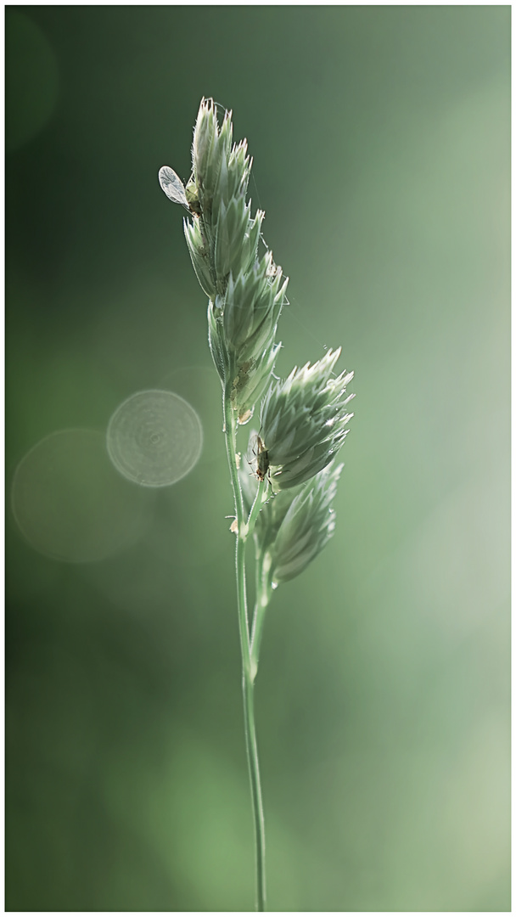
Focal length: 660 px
[INFO] the pale green floret near (305, 421) span across: 9 mm
[INFO] length (the pale green floret near (305, 421)): 15 mm
[INFO] true distance the slender green stem near (245, 661) to the pale green floret near (305, 421): 25 mm
